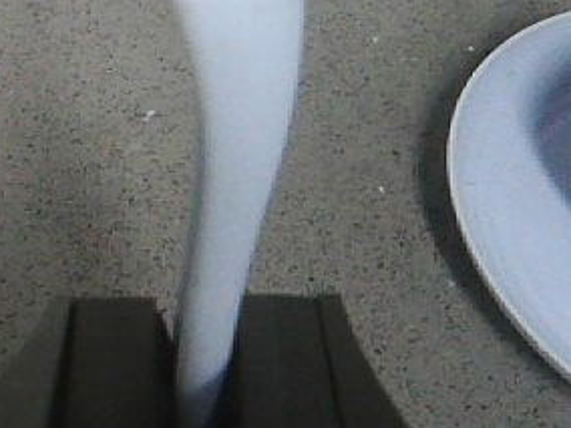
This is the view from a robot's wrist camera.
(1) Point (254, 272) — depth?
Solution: Depth: 40.5 cm.
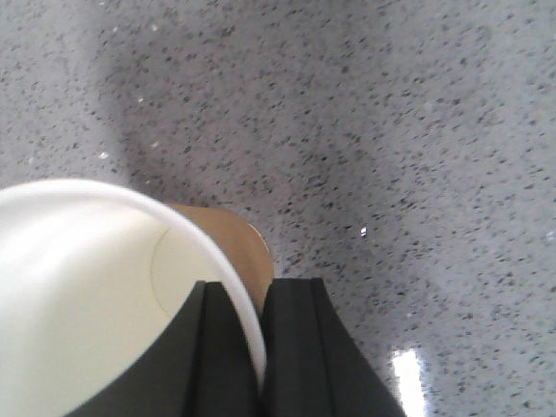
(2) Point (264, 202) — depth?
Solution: Depth: 23.3 cm.
